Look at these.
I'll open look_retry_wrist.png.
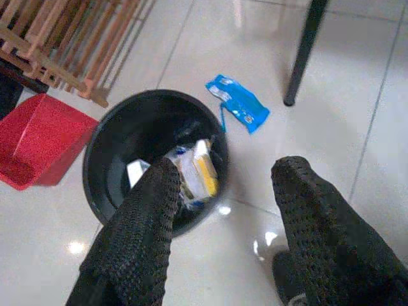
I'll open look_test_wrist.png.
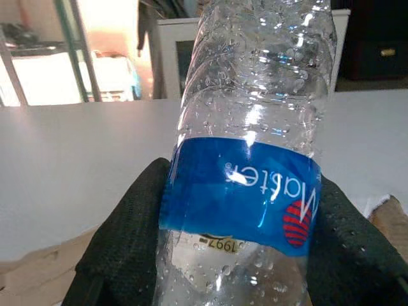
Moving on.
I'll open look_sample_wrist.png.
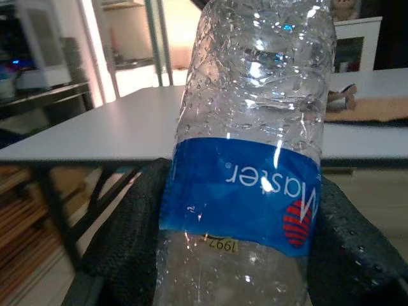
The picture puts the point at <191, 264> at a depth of 7 cm.
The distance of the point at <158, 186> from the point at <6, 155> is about 49 cm.
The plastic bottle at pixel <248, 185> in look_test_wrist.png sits 6 cm from the camera.
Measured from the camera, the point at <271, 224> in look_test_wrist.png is 6 cm away.
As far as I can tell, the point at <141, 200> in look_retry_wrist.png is 7 cm from the camera.
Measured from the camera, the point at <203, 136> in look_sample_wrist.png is 7 cm away.
